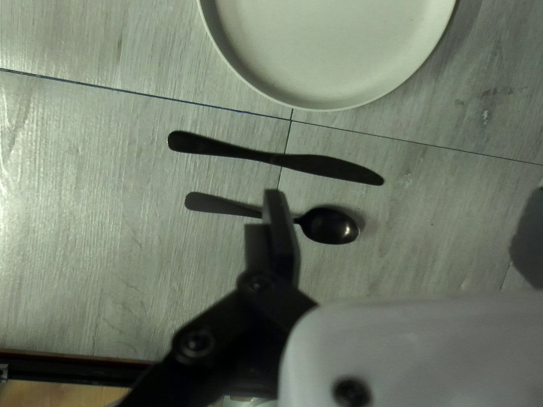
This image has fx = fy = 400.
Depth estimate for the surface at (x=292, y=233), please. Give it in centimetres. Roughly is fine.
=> 12 cm
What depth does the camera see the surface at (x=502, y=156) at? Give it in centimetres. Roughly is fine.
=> 48 cm
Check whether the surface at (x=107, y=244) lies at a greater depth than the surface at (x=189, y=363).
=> yes
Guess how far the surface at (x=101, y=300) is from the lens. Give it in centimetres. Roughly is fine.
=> 44 cm
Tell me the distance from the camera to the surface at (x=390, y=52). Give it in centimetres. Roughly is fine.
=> 43 cm
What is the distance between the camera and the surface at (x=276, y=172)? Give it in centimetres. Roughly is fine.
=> 44 cm
